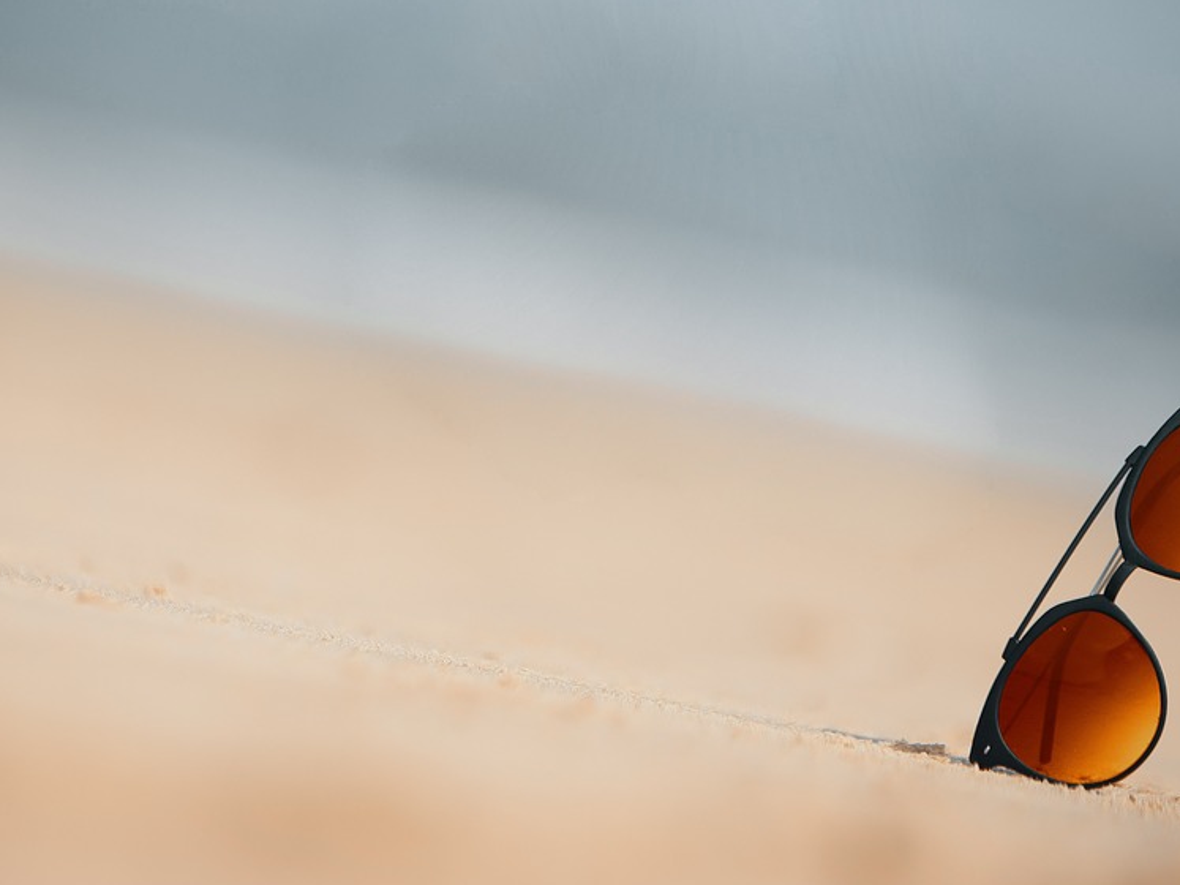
Operator: Where along the depth axis is the black frame located at column 1120, row 572, counting from the camera? Reply in plain English.
Robot: 38 cm.
Operator: Where along the depth axis is the sunglasses, counting from the camera? Reply in plain English.
Robot: 38 cm.
Operator: Where along the depth axis is the orange tinted lens located at column 1082, row 702, counting from the camera? Reply in plain English.
Robot: 35 cm.
Operator: Where along the depth axis is pixel column 1108, row 645, counting from the camera? Reply in plain English.
Robot: 36 cm.
Operator: Where along the depth axis is pixel column 226, row 786, counting from the camera? Reply in plain English.
Robot: 20 cm.
Operator: Checking: how far is the orange tinted lens located at column 1082, row 702 from the sunglasses located at column 1161, row 531? Reply in plain English.
Robot: My estimate is 6 cm.
Operator: How far is it from pixel column 226, row 786 over to pixel column 1108, row 645? Reply in plain English.
Robot: The distance is about 26 cm.
